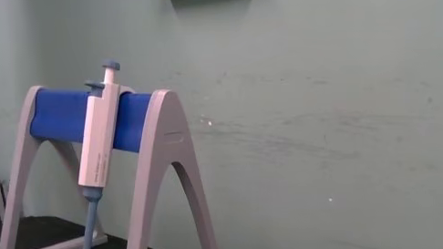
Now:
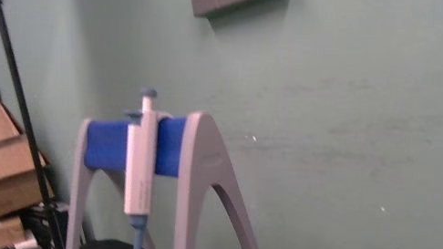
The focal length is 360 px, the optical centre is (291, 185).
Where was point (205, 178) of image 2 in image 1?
[166, 155]
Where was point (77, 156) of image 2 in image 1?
[22, 124]
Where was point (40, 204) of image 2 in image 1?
out of view
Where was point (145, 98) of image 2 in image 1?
[107, 71]
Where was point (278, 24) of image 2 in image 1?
[242, 12]
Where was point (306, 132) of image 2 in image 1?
[262, 121]
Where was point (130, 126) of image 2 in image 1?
[90, 96]
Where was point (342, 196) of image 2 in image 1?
[292, 185]
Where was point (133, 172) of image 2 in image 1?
[91, 144]
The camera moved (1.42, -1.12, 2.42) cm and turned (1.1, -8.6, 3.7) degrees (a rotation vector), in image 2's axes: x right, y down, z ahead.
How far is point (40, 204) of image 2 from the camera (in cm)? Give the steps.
Match in image 1: out of view, so can't triangulate
Depth ≈ 159.8 cm
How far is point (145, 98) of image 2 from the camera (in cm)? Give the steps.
Match in image 1: (107, 71)
Lens distortion: small
Without the rotation = (107, 71) rotated by (-1.1, 8.6, -3.7) degrees = (165, 95)
Shift in x = 165 - 145 = 20 px
Pixels from centre = 165 - 291 = -126 px
Depth = (focal length · move right - pixels from centre · move ahead) / shift = (360 · 1.42 - (-126) · 2.42) / 20 = (511.2 - (-304.92)) / 20 = 816.12 / 20 = 40.8 cm
